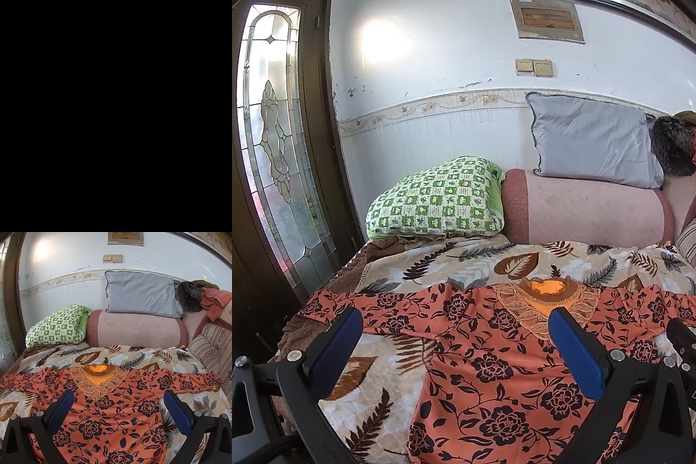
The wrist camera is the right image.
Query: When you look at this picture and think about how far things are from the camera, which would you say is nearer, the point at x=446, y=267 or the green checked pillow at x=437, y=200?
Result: The point at x=446, y=267
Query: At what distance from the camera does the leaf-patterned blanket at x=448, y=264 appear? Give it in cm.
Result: 65.6 cm
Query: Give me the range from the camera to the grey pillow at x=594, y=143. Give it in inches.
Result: 28.6 in
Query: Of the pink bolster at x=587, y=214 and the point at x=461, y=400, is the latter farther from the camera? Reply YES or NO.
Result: NO
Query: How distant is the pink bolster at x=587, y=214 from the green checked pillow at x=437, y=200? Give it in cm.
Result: 54.6 cm
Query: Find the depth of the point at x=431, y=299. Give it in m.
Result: 0.505 m
